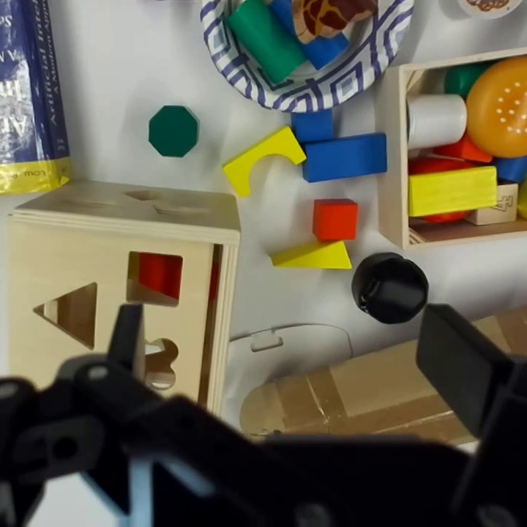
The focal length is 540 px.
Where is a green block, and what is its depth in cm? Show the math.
Location: (171, 126)
Edge pixels: (173, 106), (173, 157)
Size in pixels = 157 − 106 = 51 px
Real size ≈ 3.7 cm
Distance from the camera = focal length × real size ÷ size in pixels = 540 × 3.7 ÷ 51 = 39.2 cm
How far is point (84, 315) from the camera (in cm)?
35.9
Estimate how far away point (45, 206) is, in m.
0.332
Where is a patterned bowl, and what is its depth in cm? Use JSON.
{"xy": [312, 90], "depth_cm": 40.5}
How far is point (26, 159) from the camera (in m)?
0.407
